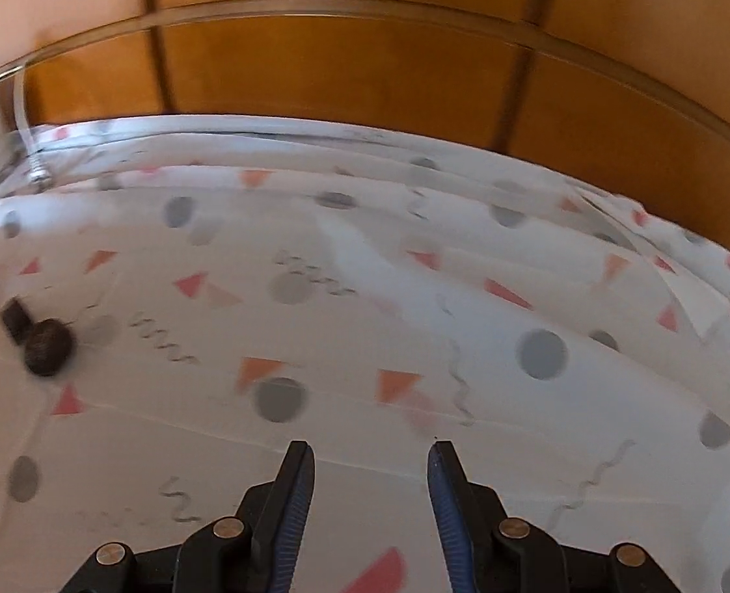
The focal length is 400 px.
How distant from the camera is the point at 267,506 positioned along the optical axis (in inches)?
3.16

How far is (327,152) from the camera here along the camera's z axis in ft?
1.23

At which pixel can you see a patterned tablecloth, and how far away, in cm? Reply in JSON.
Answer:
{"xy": [379, 308], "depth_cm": 27.4}

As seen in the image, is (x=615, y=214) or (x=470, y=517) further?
(x=615, y=214)

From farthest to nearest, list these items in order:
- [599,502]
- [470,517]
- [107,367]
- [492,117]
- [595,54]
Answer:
[492,117]
[595,54]
[107,367]
[599,502]
[470,517]

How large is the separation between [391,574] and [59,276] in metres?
0.34

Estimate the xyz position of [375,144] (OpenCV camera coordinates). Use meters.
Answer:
(0.010, -0.154, 0.385)

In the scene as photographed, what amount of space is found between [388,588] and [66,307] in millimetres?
303

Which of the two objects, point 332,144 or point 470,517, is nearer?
point 470,517

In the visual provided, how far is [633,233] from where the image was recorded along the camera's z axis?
0.32 m

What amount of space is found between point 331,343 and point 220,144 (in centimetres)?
26.2

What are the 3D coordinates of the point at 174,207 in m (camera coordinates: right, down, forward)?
(-0.168, -0.083, 0.321)

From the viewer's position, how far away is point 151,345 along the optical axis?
0.795ft

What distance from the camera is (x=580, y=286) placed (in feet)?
0.95

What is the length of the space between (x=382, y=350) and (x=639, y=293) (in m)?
0.23

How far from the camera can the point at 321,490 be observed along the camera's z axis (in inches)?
7.53

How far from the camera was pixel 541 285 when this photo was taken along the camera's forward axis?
0.951ft

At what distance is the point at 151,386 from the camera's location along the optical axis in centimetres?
22.2
